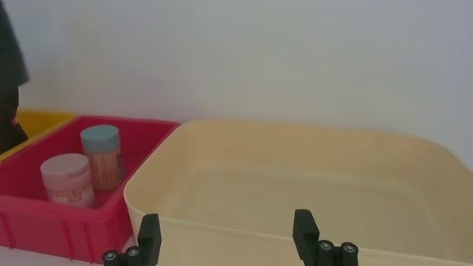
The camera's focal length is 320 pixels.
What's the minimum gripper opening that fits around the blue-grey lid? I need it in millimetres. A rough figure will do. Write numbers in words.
Forty-seven millimetres.
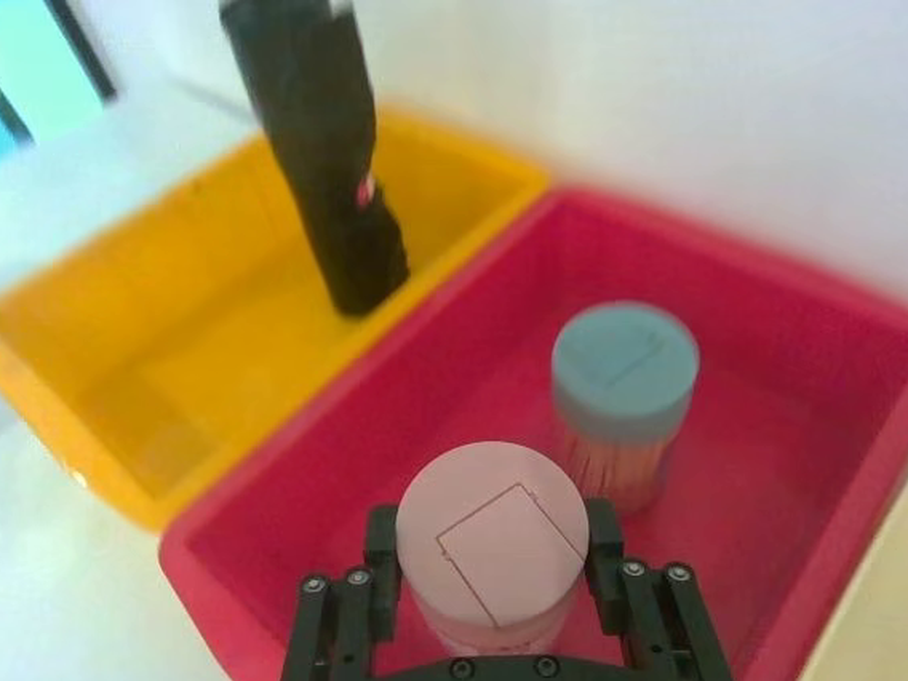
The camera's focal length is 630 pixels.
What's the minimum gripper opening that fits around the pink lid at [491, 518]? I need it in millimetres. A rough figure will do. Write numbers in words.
Forty-nine millimetres.
